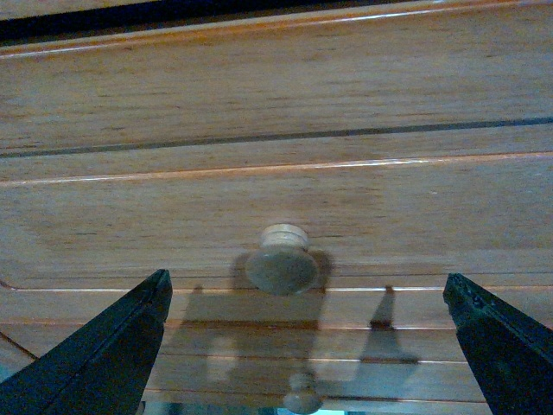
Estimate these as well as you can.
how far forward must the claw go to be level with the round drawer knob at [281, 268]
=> Still 1.1cm.
